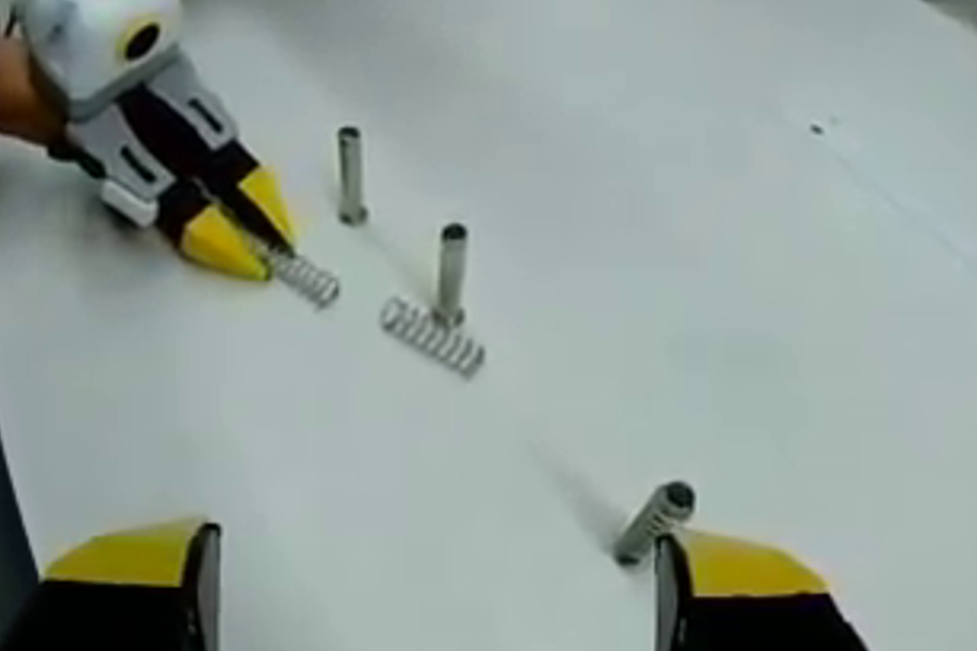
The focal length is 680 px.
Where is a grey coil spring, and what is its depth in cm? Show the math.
Pixel: (407, 323)
Opposite edges: (385, 310), (480, 363)
Size in the image = √((480 - 385)² + (363 - 310)²) = 109 px
True size ≈ 5.3 cm
Depth = focal length × true size / size in the image = 680 × 5.3 / 109 = 33.1 cm
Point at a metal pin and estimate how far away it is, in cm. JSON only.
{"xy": [668, 502], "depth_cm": 20.7}
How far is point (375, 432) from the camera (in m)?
0.287
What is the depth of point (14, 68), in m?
0.320
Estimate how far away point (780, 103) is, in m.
0.504
